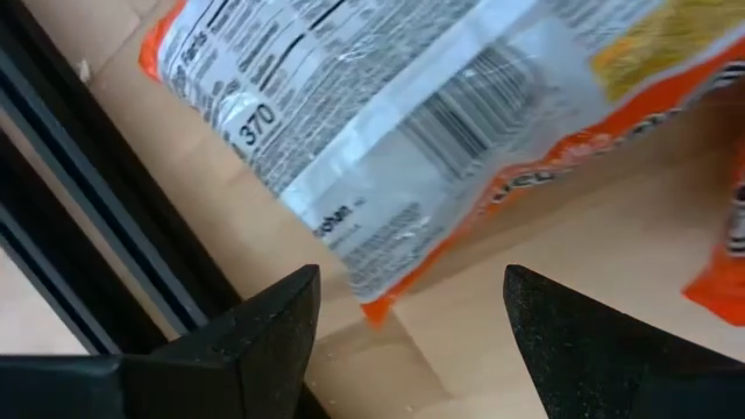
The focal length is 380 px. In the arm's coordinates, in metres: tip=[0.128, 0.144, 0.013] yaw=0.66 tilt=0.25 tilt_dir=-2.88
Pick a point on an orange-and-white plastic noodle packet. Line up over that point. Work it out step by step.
Orange-and-white plastic noodle packet: at (399, 108)
Spot straight below the gripper: (414, 268)
Error right in the image ≈ -0.005 m
Error up in the image ≈ 0.048 m
Image right, in the arm's axes = (cos(yaw), sin(yaw)) = (cos(0.66), sin(0.66)) = (0.790, 0.613)
Image up, in the arm's axes = (-sin(yaw), cos(yaw)) = (-0.613, 0.790)
Move = error right * image right + error up * image up = -0.005 * (0.790, 0.613) + 0.048 * (-0.613, 0.790) = (-0.033, 0.035) m
Target = tip + move = (0.128, 0.144) + (-0.033, 0.035) = (0.095, 0.179) m
Distance to move = sqrt((-0.033)^2 + 0.035^2) = 0.048 m
Lined up already (within 0.02 m)? 0.048 >= 0.02, so no
